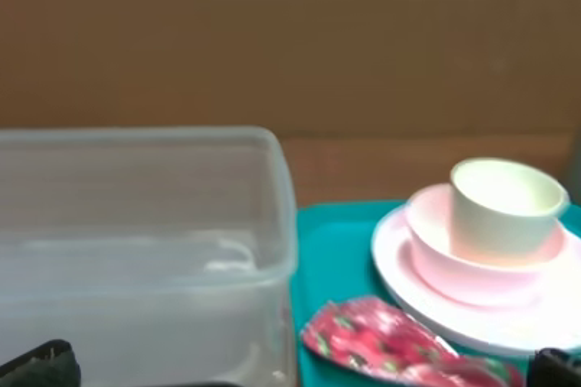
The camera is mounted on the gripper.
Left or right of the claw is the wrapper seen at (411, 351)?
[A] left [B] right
[B] right

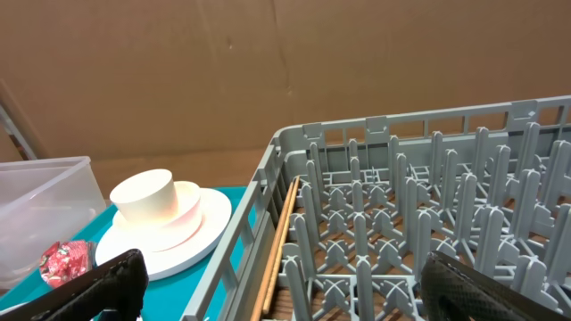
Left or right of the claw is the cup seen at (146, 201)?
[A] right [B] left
[B] left

